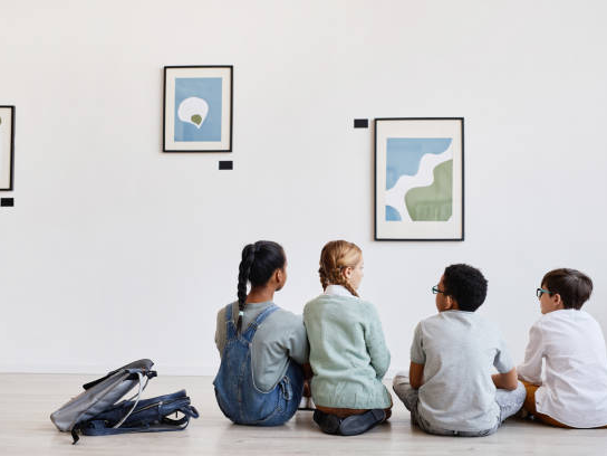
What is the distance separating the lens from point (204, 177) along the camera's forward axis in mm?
4207

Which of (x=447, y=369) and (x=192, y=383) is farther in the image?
(x=192, y=383)

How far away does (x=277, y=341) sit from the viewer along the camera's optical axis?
2.50 meters

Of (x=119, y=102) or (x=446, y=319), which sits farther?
(x=119, y=102)

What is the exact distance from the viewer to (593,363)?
8.41 ft

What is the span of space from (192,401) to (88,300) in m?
1.42

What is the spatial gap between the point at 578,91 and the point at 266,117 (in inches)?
86.6

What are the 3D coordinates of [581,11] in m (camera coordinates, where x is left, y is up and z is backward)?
(-1.95, 1.52, -4.12)

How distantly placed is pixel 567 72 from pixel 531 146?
59 centimetres

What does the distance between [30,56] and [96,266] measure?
5.35 ft

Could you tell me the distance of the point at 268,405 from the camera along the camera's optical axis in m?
2.53

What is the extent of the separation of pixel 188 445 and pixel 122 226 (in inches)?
88.4

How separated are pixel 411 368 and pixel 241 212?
1991 mm

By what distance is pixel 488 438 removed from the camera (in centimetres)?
243

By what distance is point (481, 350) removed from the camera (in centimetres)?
240

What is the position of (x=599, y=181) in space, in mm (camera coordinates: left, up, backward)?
(-2053, 321, -4070)

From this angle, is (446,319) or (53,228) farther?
(53,228)

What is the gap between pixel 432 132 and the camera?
13.5 feet

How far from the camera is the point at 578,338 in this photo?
260cm

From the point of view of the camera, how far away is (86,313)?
4180 millimetres

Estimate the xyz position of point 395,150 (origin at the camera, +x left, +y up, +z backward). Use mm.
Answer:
(-646, 545, -4125)
